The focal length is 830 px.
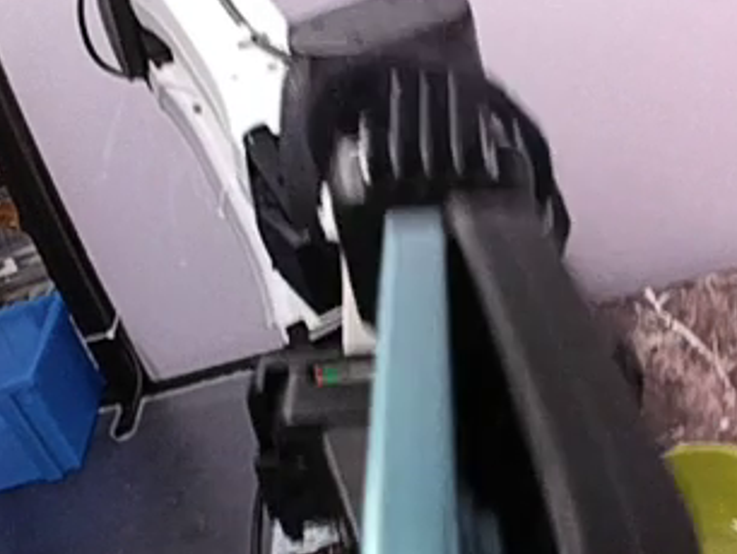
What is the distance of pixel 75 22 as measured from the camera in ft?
2.02

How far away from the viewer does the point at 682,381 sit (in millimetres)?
573

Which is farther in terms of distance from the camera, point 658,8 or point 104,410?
point 104,410

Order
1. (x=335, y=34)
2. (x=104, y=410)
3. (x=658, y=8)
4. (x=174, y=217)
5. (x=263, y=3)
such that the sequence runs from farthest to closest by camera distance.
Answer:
1. (x=104, y=410)
2. (x=174, y=217)
3. (x=658, y=8)
4. (x=263, y=3)
5. (x=335, y=34)

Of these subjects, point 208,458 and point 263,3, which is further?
point 208,458

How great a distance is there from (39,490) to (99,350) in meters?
0.14

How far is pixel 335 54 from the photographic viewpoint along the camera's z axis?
0.21 m

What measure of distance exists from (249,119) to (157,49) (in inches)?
6.49

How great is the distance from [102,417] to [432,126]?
0.69 meters

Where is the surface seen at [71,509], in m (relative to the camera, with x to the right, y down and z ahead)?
(-0.255, 0.190, 0.650)

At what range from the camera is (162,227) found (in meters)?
0.71

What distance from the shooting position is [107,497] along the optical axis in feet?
2.14

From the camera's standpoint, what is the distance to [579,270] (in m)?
0.74

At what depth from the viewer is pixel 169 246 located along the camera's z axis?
2.348 ft

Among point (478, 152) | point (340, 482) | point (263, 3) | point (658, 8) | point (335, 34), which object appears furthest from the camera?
point (658, 8)

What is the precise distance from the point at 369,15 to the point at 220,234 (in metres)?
0.49

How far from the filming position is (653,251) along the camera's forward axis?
28.67 inches

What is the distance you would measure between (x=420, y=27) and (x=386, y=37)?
11 millimetres

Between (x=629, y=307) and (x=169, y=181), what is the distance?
0.40 metres

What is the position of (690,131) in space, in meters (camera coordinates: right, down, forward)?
(0.276, -0.131, 0.674)

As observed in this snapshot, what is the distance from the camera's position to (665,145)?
68.0cm

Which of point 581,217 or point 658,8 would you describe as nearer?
point 658,8

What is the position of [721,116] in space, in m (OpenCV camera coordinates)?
(0.304, -0.145, 0.667)
